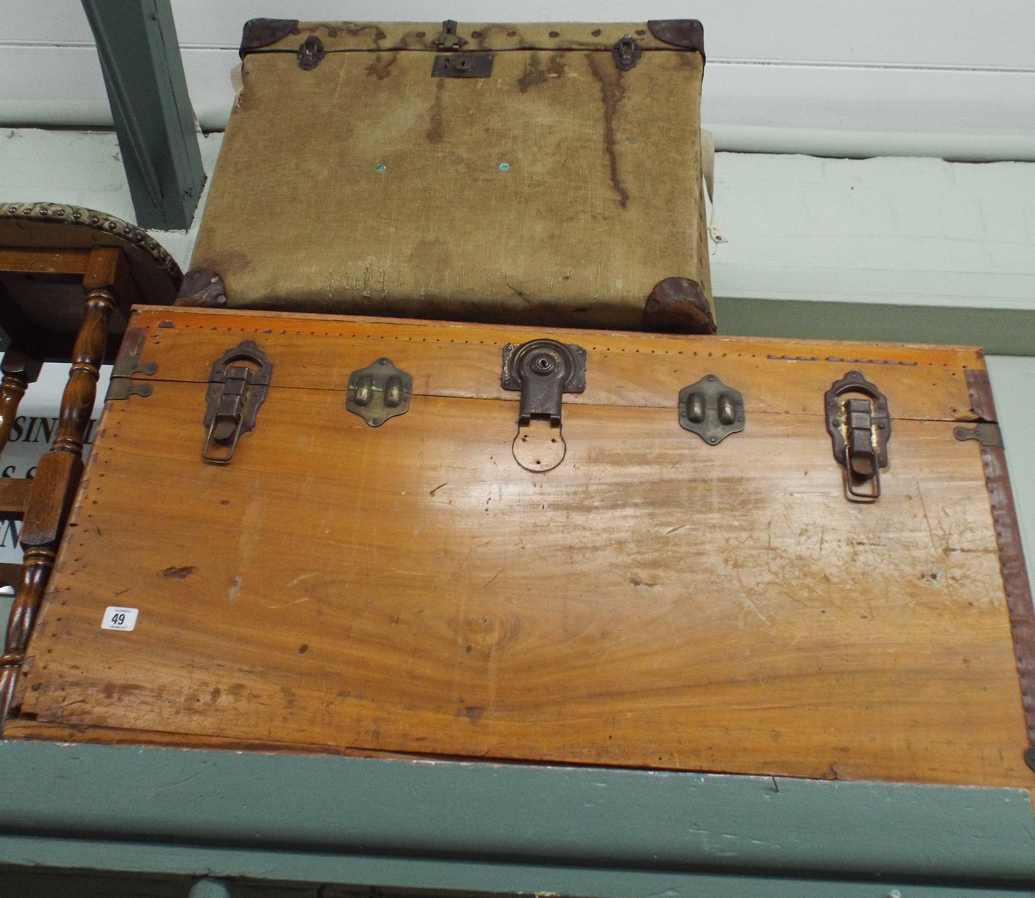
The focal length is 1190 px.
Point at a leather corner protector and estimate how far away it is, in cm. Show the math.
Location: (678, 307)
Edge pixels: (646, 302), (714, 316)
Apparent span = √((714 - 646)² + (316 - 302)²) = 69 px
Actual span ≈ 7.4 cm
Depth = focal length · actual span / apparent span = 1190 · 7.4 / 69 = 127.6 cm
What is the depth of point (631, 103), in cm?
136.3
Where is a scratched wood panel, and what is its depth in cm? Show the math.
Location: (537, 590)
Edge pixels: (59, 569), (1008, 627)
Apparent span = √((1008 - 59)² + (627 - 569)²) = 951 px
Actual span ≈ 91.0 cm
Depth = focal length · actual span / apparent span = 1190 · 91.0 / 951 = 113.9 cm
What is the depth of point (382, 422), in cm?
122.4
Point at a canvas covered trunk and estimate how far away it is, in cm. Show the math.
Location: (464, 173)
Edge pixels: (212, 177), (700, 173)
Apparent span = √((700 - 212)² + (177 - 173)²) = 488 px
Actual span ≈ 54.7 cm
Depth = focal length · actual span / apparent span = 1190 · 54.7 / 488 = 133.4 cm
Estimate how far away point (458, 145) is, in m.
1.35
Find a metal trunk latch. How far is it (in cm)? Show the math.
Location: (541, 396)
Edge pixels: (536, 470), (545, 338)
Apparent span = √((545 - 536)² + (470 - 338)²) = 132 px
Actual span ≈ 13.6 cm
Depth = focal length · actual span / apparent span = 1190 · 13.6 / 132 = 122.6 cm
